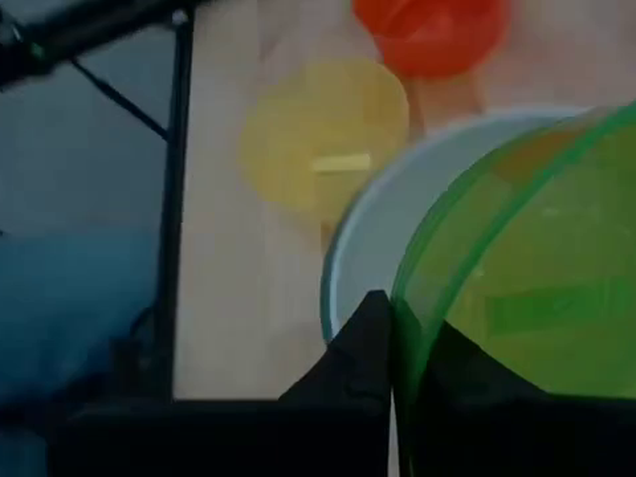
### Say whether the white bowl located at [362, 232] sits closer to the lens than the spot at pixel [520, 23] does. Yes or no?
Yes.

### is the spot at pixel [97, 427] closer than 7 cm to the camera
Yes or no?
Yes.

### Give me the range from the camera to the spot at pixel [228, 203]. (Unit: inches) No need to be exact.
About 14 in from the camera.

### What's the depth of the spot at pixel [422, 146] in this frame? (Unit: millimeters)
192 mm or so.

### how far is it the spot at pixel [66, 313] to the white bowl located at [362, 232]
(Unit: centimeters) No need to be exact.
It comes to 42 cm.

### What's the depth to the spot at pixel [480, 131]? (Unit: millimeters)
The camera is 188 mm from the spot at pixel [480, 131].

